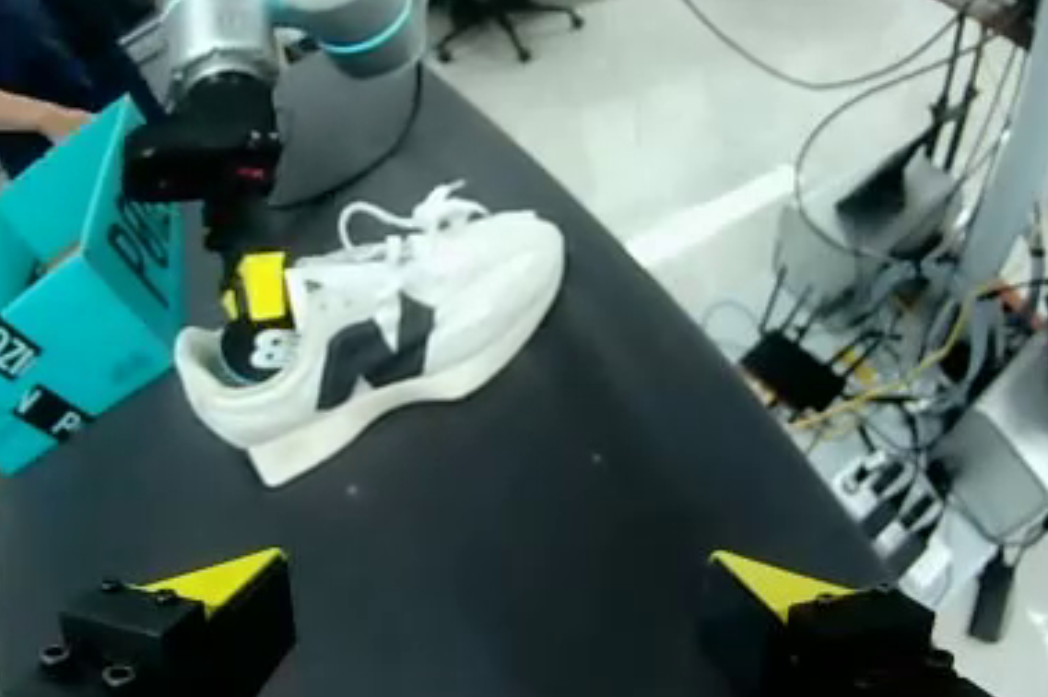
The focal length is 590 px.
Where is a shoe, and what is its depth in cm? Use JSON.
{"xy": [418, 316], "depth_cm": 38.0}
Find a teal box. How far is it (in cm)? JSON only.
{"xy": [37, 349], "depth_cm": 40.1}
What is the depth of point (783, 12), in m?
2.284
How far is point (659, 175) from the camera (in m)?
1.689
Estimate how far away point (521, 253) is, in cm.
41.0
